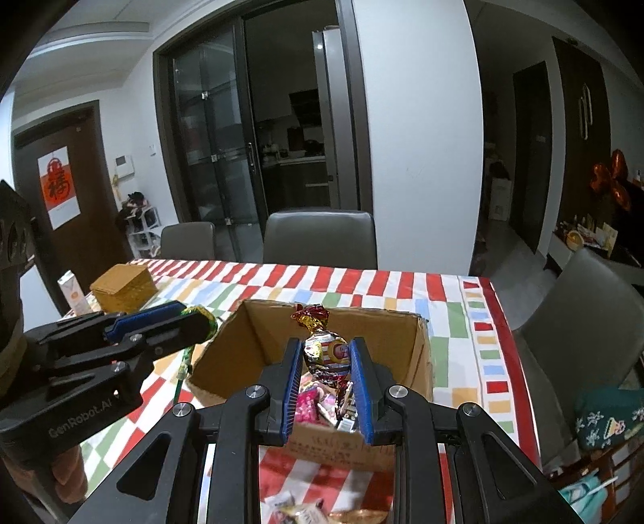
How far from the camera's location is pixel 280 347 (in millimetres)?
353

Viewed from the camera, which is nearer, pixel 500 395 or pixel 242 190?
pixel 500 395

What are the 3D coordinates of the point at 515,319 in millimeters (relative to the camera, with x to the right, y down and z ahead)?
(1303, 285, 1324)

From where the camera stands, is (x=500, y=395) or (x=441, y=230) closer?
(x=500, y=395)

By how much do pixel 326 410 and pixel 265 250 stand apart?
2.050ft

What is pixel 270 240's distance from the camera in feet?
2.679

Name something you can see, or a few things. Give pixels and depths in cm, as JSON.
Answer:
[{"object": "wicker box", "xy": [122, 287], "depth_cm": 52.9}, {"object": "foil candy", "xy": [326, 354], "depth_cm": 11.7}]

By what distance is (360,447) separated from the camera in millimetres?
174

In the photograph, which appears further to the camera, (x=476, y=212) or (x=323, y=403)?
(x=476, y=212)

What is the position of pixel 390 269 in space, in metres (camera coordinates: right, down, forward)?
(0.396, -0.051, 1.482)

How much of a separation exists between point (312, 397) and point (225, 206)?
68.61 inches

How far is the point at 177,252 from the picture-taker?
88.5cm

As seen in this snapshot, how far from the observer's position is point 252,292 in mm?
606

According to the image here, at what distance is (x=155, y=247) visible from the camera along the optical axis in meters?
1.770

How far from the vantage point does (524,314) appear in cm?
133.9

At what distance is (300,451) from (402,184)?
4.102 ft

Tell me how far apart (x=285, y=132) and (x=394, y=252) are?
9.757 ft

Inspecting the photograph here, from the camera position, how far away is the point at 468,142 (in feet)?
3.115
